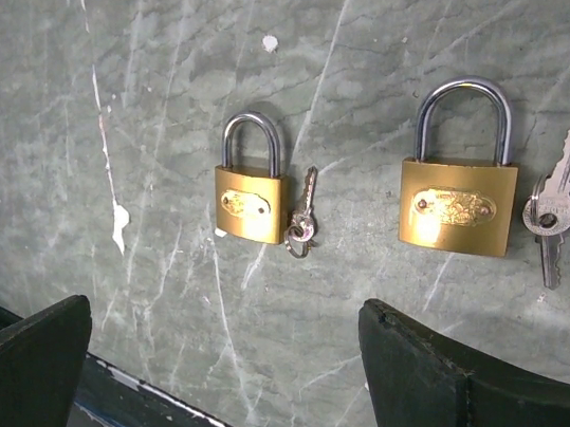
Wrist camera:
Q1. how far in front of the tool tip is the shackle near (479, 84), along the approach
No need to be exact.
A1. 5 centimetres

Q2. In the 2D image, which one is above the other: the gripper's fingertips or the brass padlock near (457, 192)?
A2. The brass padlock near (457, 192)

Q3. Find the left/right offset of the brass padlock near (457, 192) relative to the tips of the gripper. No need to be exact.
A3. Right by 8 centimetres

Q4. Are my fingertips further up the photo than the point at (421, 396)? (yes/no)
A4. Yes

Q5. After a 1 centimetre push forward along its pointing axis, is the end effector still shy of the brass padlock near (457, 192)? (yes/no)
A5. Yes

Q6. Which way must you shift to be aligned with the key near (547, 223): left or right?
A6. Right

